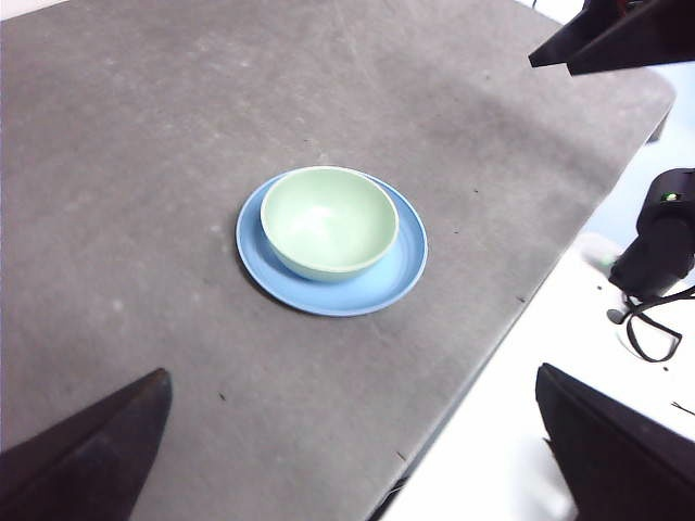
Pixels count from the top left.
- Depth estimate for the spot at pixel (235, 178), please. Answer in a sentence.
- The distance from the camera to the spot at pixel (235, 178) is 57.3 centimetres.
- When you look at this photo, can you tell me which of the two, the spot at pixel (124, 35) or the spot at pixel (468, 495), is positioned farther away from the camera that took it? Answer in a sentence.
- Of the spot at pixel (124, 35) and the spot at pixel (468, 495), the more remote from the camera is the spot at pixel (124, 35).
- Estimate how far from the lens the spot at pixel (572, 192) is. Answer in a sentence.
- In this image, the depth of the spot at pixel (572, 192) is roughly 64.8 centimetres.
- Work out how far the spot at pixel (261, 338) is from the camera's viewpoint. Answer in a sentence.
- Looking through the camera, the spot at pixel (261, 338) is about 45.5 centimetres away.
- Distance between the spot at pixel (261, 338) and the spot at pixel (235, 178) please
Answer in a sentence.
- A straight line from the spot at pixel (261, 338) to the spot at pixel (235, 178) would be 21.2 centimetres long.
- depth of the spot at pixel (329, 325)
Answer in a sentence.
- Seen from the camera, the spot at pixel (329, 325) lies at a depth of 47.5 centimetres.
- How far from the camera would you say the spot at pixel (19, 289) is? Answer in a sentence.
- The distance between the lens and the spot at pixel (19, 289) is 45.0 centimetres.
